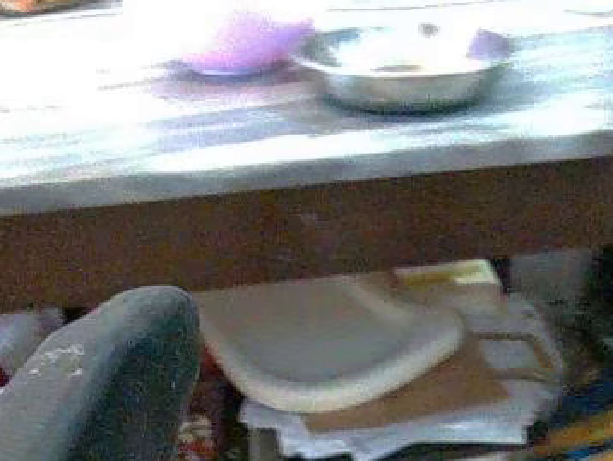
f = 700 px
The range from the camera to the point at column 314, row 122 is 40.8 cm.
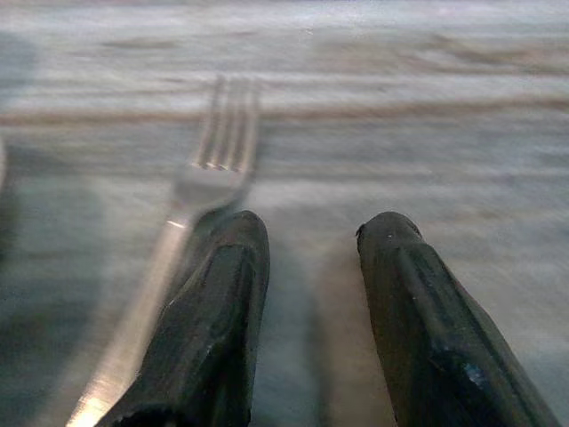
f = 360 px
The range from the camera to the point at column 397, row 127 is 14.1 cm.
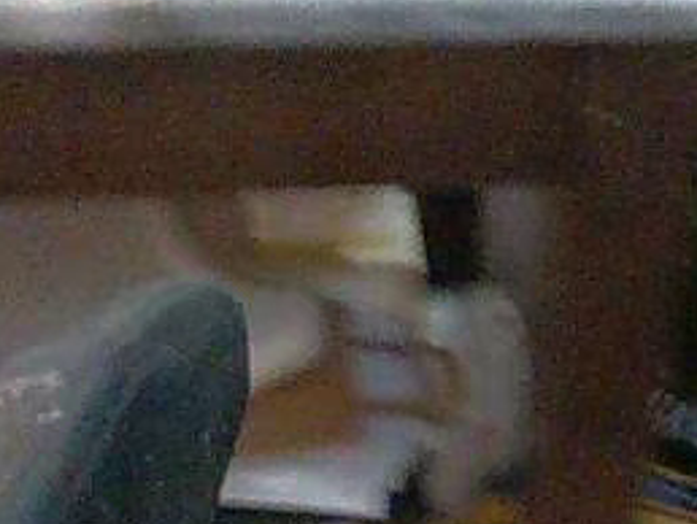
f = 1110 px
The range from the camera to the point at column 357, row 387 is 93.7 cm.
